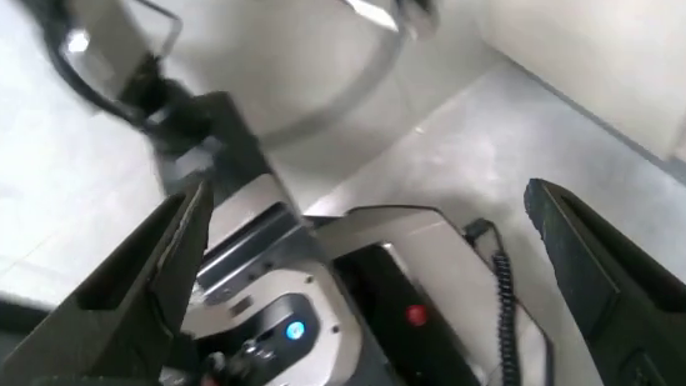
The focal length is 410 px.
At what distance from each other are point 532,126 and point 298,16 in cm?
53.3

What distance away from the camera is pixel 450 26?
33.29 inches

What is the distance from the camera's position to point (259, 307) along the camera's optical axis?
0.527m

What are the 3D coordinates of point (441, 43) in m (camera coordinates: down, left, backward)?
(-0.319, -0.210, -0.870)

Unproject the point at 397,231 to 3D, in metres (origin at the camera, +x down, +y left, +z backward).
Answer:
(0.072, -0.102, -0.756)

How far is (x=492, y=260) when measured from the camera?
2.293ft

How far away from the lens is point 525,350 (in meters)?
0.631

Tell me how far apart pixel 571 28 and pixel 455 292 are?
442 millimetres

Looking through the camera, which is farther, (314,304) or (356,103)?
(356,103)

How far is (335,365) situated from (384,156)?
61.5 cm

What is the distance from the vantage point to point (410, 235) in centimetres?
74.7

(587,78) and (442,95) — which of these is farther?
(442,95)

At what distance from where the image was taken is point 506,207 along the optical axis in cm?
82.2

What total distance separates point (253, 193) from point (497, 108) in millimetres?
608

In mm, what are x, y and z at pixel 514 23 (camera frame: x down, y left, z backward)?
(-298, -300, -715)

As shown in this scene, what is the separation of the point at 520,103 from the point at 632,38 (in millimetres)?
403

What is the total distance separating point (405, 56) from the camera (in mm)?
853

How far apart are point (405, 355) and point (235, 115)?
19.43 inches

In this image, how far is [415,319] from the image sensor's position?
673 millimetres

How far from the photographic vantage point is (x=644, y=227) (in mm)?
704

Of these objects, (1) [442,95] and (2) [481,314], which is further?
(1) [442,95]
